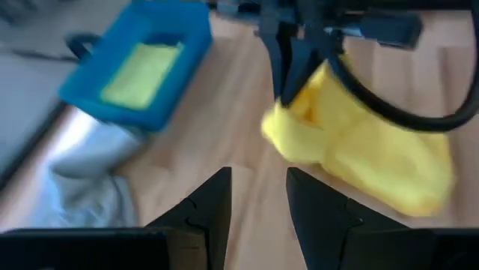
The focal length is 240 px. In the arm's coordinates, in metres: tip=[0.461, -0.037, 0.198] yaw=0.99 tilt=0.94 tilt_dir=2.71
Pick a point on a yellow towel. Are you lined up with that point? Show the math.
Yellow towel: at (391, 160)
Going straight down, the gripper lands at: (288, 249)
Error right in the picture ≈ 0.128 m
Error up in the picture ≈ 0.084 m
Picture right, in the arm's axes = (cos(yaw), sin(yaw)) = (cos(0.99), sin(0.99)) = (0.549, 0.836)
Picture up, in the arm's axes = (-sin(yaw), cos(yaw)) = (-0.836, 0.549)
Move = error right × picture right + error up × picture up = 0.128 × (0.549, 0.836) + 0.084 × (-0.836, 0.549) = (0.000, 0.153) m
New position = tip + move = (0.461, -0.037) + (0.000, 0.153) = (0.461, 0.116) m
Distance to move = √(0.000² + 0.153²) = 0.153 m
Lined up (within 0.02 m)? 0.153 ≥ 0.02, so no
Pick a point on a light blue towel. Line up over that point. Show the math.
Light blue towel: at (85, 197)
Going straight down, the gripper lands at: (288, 249)
Error right in the picture ≈ -0.263 m
Error up in the picture ≈ 0.067 m
Picture right, in the arm's axes = (cos(yaw), sin(yaw)) = (cos(0.99), sin(0.99)) = (0.549, 0.836)
Picture up, in the arm's axes = (-sin(yaw), cos(yaw)) = (-0.836, 0.549)
Move = error right × picture right + error up × picture up = -0.263 × (0.549, 0.836) + 0.067 × (-0.836, 0.549) = (-0.200, -0.183) m
New position = tip + move = (0.461, -0.037) + (-0.200, -0.183) = (0.261, -0.220) m
Distance to move = √((-0.200)² + (-0.183)²) = 0.271 m
Lined up before the move (within 0.02 m)? 0.271 ≥ 0.02, so no
